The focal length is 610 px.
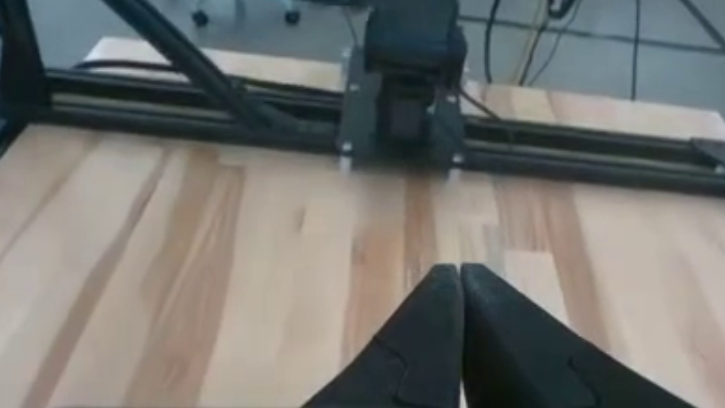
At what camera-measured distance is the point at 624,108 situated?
0.72 metres

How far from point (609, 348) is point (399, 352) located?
0.44 meters

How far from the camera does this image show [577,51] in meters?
2.76

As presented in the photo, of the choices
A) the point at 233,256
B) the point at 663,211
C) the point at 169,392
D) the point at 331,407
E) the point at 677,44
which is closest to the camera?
the point at 331,407

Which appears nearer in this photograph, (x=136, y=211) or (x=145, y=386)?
(x=145, y=386)

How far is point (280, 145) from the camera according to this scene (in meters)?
0.61

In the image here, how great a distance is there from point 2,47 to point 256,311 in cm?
33.1

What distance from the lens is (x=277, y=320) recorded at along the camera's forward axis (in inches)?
17.87

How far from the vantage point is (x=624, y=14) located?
3189 millimetres

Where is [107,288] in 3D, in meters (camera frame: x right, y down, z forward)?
(-0.187, 0.062, 0.464)

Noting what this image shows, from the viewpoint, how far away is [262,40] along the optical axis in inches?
96.81

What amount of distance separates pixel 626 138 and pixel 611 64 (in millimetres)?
2286

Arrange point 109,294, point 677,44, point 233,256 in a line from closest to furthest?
1. point 109,294
2. point 233,256
3. point 677,44

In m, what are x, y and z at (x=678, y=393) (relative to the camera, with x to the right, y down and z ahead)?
(0.231, 0.138, 0.433)

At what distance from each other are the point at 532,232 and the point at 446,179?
0.10 meters

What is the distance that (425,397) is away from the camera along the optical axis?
62 millimetres

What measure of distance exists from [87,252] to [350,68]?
0.30 m

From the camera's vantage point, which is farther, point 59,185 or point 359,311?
point 59,185

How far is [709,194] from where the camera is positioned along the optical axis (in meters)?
0.61

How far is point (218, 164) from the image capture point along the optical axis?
58.1 cm

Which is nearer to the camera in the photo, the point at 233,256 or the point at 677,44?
the point at 233,256

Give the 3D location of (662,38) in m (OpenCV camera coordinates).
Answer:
(1.543, -0.850, 3.013)
